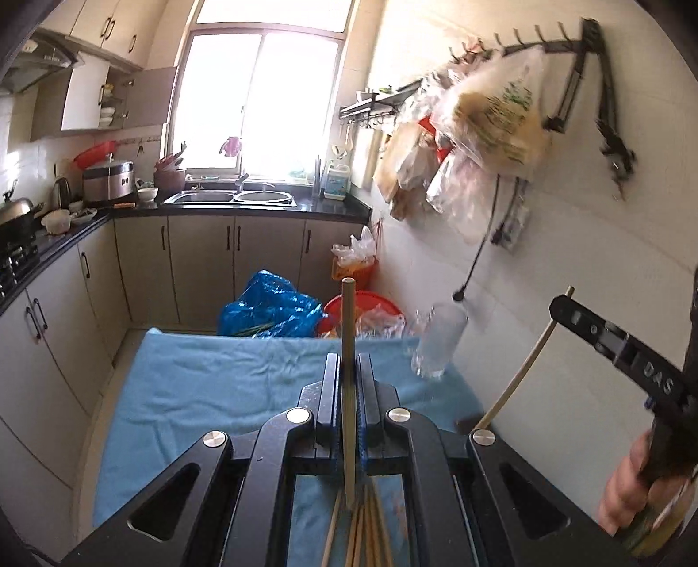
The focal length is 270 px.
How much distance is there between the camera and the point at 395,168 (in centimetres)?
99.8

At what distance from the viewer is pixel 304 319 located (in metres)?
0.764

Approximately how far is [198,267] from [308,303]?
0.840 m

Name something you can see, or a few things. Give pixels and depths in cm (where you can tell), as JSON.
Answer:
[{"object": "white tiled wall", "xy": [572, 261], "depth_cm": 42.5}, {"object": "red basin", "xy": [373, 306], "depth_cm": 104.1}, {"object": "clear glass", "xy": [439, 342]}, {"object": "wooden chopstick", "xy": [348, 323]}, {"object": "blue bag", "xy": [271, 306], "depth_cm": 88.0}, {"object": "blue cloth", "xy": [209, 386], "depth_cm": 41.8}]

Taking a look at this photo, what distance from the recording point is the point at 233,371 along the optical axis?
18.29 inches

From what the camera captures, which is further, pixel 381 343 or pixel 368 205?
pixel 368 205

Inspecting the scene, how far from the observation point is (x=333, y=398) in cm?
8.9

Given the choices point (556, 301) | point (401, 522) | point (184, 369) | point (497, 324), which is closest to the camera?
point (556, 301)

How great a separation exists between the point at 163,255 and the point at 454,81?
1.501m

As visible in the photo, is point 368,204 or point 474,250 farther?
point 368,204

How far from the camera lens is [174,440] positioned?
301mm

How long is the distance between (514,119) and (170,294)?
5.557 ft

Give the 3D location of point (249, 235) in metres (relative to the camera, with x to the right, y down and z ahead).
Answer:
(-0.511, -0.247, 1.325)

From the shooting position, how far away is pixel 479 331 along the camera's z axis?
2.268 feet

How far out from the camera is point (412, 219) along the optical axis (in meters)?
1.047

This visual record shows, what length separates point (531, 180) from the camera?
1.593ft

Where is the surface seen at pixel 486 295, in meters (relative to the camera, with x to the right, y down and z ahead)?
(0.375, 0.030, 0.674)

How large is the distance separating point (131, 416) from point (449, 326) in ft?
1.988
